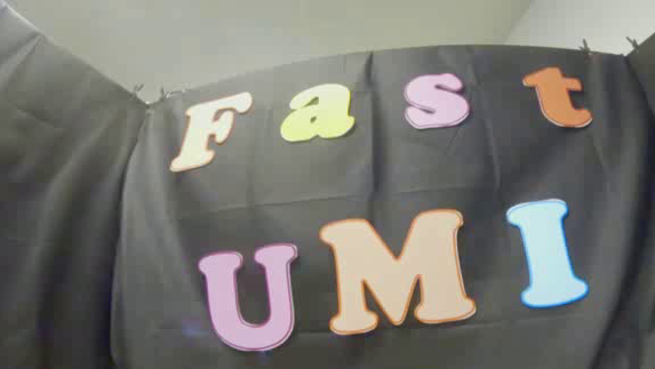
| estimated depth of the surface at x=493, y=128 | 94.0 cm. |
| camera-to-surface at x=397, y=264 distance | 85.5 cm. |
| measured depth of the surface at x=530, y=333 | 69.2 cm. |
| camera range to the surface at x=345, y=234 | 92.1 cm. |
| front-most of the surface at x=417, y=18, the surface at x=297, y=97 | The surface at x=297, y=97. |
